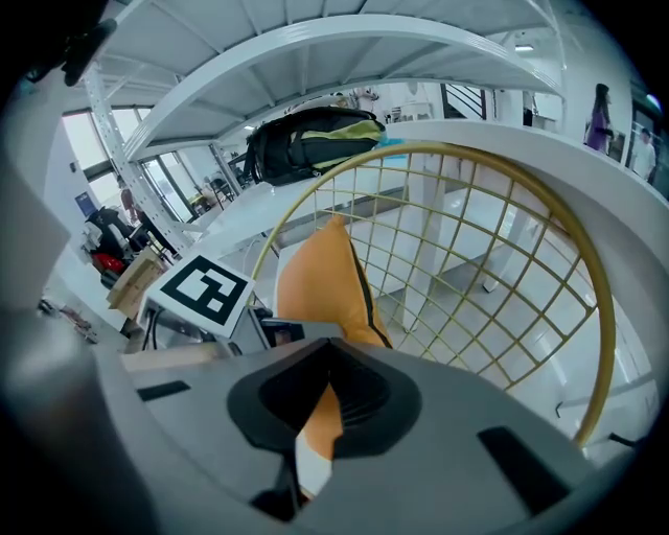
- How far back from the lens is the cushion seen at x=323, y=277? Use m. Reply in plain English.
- Looking through the camera, the cushion seen at x=323, y=277 is about 0.21 metres away.
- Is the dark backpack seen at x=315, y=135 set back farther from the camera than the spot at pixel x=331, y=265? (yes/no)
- yes
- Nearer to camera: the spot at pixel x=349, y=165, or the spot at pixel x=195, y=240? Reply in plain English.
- Between the spot at pixel x=349, y=165 and the spot at pixel x=195, y=240, the one closer to the camera is the spot at pixel x=349, y=165.
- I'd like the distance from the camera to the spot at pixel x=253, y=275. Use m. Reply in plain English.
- In this image, the depth of the spot at pixel x=253, y=275 is roughly 0.35 metres.
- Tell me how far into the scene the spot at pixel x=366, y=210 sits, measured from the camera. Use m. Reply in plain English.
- The spot at pixel x=366, y=210 has a depth from the camera of 1.03 metres.
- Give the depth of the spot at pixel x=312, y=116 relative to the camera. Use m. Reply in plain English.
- The distance between the lens and the spot at pixel x=312, y=116 is 0.36 metres.
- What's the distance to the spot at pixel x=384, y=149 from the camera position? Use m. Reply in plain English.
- The distance between the lens and the spot at pixel x=384, y=149 is 0.17 metres.
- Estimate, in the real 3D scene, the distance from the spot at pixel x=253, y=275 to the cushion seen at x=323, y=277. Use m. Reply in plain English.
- The spot at pixel x=253, y=275 and the cushion seen at x=323, y=277 sit about 0.22 metres from each other.
